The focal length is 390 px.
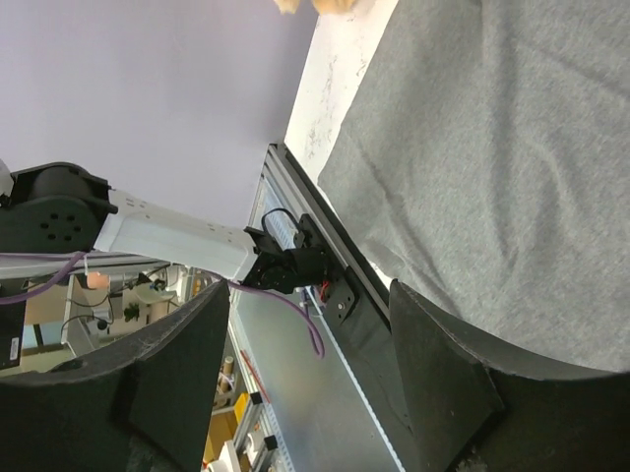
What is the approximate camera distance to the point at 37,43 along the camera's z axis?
54.5 centimetres

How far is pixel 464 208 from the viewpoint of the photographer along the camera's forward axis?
393 millimetres

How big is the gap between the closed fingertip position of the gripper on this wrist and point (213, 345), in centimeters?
4.2

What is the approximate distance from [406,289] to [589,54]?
282 millimetres

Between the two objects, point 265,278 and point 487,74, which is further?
point 265,278

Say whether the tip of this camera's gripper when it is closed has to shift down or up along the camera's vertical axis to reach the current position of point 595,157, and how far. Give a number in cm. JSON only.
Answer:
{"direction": "up", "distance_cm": 8.1}

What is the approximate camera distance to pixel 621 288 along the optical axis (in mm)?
277

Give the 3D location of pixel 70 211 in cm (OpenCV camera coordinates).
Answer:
(-23.6, -2.5, 37.1)

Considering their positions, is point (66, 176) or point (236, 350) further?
point (236, 350)

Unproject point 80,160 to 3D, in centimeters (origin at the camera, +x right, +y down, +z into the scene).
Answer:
(-41.2, -13.5, 67.5)

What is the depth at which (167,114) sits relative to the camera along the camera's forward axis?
0.69 m

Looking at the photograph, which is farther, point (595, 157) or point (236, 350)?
point (236, 350)

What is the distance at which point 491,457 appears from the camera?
6.9 centimetres

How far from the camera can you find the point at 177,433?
9.2cm

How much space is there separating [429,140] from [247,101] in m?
0.42

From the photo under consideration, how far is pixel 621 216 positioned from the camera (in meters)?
0.28

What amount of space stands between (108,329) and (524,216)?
0.96 m

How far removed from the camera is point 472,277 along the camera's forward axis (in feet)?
1.26

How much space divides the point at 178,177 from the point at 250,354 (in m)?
0.47

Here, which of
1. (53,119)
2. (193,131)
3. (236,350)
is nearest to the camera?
(53,119)

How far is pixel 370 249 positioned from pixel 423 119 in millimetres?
183

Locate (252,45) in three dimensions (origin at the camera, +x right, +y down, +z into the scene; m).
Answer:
(-0.106, -0.334, 0.667)

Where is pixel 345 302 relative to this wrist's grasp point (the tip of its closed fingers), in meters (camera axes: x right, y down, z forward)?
(0.049, 0.077, 0.428)

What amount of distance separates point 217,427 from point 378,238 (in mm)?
3224

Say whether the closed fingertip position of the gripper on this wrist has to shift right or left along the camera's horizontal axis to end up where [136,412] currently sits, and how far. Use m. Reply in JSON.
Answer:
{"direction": "left", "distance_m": 0.031}

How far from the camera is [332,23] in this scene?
0.59m

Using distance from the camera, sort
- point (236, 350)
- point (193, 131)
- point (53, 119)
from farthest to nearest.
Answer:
point (236, 350)
point (193, 131)
point (53, 119)
